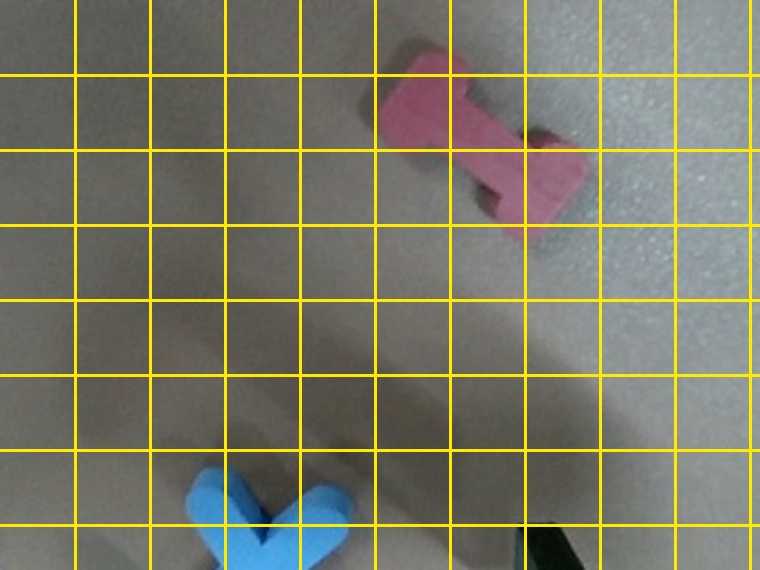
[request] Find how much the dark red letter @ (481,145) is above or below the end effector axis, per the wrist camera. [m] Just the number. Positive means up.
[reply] +0.074
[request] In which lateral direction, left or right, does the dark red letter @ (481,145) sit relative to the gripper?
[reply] right
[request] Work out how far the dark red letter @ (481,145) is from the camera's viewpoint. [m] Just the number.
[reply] 0.138
